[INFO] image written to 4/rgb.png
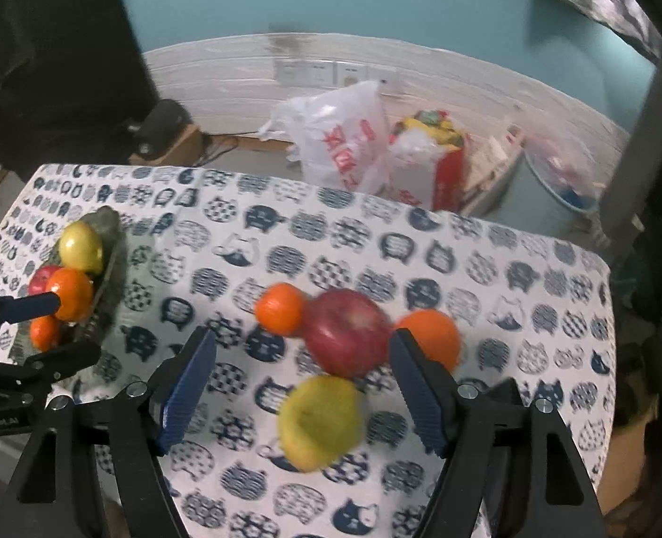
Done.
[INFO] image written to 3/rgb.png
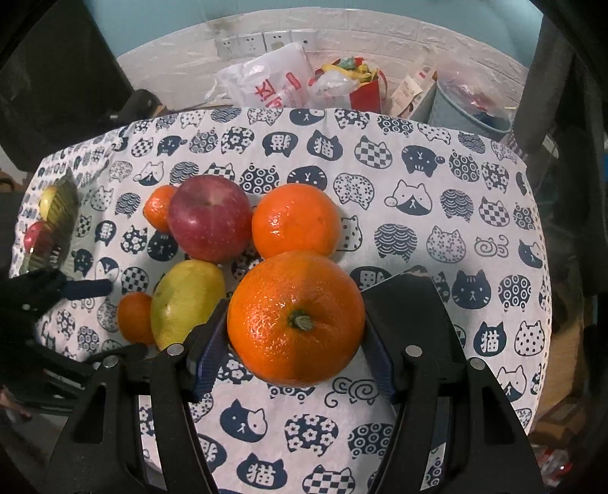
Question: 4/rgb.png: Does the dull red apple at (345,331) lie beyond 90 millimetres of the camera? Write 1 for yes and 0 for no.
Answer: 1

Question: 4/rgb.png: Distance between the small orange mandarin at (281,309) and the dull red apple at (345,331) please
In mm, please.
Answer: The straight-line distance between the small orange mandarin at (281,309) and the dull red apple at (345,331) is 60 millimetres.

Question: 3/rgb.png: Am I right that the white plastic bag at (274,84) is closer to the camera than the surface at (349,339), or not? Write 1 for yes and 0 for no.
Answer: 0

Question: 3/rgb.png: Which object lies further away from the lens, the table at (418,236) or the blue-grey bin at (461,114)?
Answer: Of the pair the table at (418,236) and the blue-grey bin at (461,114), the one farther out is the blue-grey bin.

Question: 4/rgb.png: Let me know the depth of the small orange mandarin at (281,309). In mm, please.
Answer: From where the picture was taken, the small orange mandarin at (281,309) is about 237 millimetres away.

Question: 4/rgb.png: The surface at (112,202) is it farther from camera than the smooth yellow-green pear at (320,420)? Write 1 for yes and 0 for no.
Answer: 1

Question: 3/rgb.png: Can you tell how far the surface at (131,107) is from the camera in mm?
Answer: The camera's distance to the surface at (131,107) comes out to 652 millimetres.

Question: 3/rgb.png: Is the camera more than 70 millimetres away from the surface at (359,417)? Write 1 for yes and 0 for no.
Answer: 1

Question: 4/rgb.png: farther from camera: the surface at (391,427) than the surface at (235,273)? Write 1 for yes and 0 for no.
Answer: 0

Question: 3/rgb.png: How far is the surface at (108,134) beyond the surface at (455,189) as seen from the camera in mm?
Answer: The depth offset of the surface at (108,134) relative to the surface at (455,189) is 98 millimetres.

